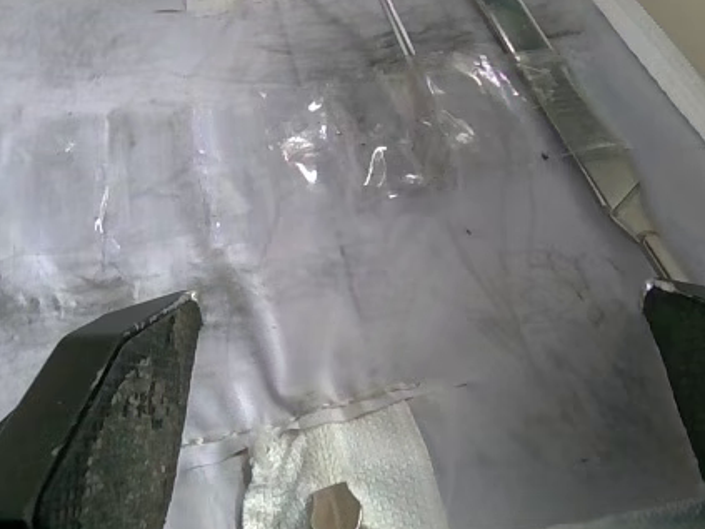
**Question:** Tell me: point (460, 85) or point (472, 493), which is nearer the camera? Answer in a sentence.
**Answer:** Comparing point (460, 85) and point (472, 493), the smaller distance from the camera belongs to point (472, 493).

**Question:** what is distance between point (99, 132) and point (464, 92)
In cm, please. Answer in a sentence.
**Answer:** The straight-line distance between point (99, 132) and point (464, 92) is 7.3 centimeters.

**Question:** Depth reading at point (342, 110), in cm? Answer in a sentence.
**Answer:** Point (342, 110) is at a depth of 12.9 centimeters.

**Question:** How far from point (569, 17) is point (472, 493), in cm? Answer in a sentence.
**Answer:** The actual distance between point (472, 493) and point (569, 17) is close to 10.8 centimeters.

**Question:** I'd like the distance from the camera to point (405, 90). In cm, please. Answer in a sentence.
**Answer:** By my estimate, point (405, 90) is 13.1 centimeters from the camera.

